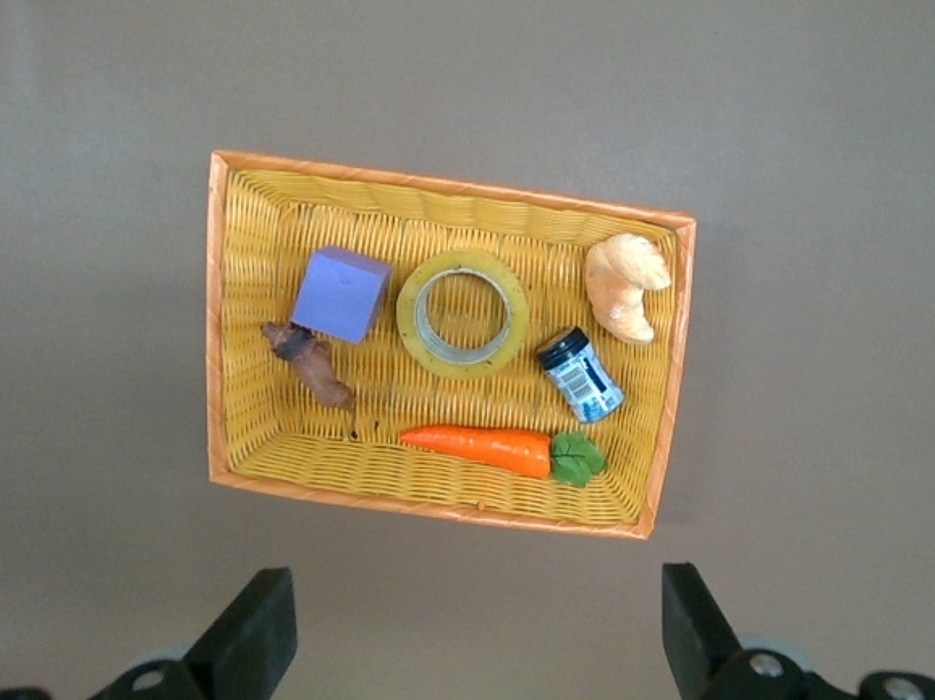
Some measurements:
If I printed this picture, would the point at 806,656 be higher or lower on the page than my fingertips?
Lower.
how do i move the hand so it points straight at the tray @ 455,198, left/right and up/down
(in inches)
1.5in to the left and 5.5in up.
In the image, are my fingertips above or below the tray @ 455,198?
Below.
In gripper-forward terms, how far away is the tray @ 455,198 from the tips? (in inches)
Around 14.2in.
